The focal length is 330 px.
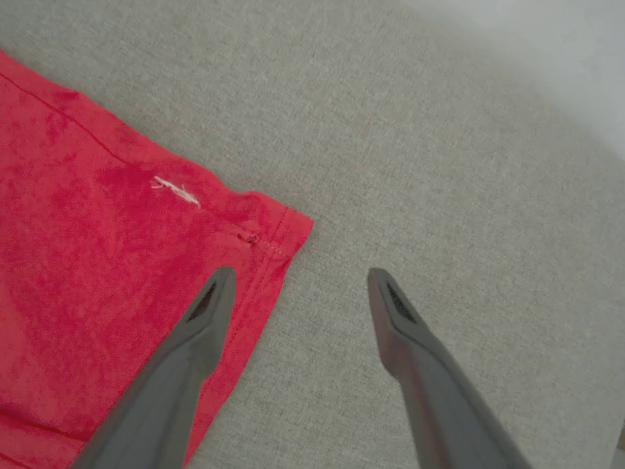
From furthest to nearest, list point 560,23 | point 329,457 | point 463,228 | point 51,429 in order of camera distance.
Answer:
point 560,23, point 463,228, point 329,457, point 51,429

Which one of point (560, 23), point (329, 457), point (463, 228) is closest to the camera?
point (329, 457)

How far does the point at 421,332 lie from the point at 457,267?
15.7cm

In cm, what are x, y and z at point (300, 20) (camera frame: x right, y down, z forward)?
(-0.9, -14.8, 22.5)

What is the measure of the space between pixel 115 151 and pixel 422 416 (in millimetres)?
184

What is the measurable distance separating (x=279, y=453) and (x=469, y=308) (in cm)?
14.9

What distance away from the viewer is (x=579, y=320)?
24.9 cm

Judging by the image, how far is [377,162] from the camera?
0.718 feet

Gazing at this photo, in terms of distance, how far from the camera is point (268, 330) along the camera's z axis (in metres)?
0.19

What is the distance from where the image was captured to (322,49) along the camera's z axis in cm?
22.5

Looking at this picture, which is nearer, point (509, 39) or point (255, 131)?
point (255, 131)

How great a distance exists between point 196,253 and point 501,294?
0.665 feet

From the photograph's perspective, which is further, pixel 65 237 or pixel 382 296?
pixel 65 237

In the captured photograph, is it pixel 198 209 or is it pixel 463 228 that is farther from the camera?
pixel 463 228

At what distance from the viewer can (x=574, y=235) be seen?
0.26 metres

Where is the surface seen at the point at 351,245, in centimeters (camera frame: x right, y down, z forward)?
(2.4, 0.7, 20.5)

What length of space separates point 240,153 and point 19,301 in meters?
0.14

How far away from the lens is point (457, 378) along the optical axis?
0.07 m

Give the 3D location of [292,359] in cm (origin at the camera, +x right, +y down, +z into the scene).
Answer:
(-1.1, 7.2, 19.0)

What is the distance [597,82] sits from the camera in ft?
1.05

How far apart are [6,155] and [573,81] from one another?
47.1 cm

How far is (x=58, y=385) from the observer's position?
0.16 metres

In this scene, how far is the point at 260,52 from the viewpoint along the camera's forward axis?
0.21m
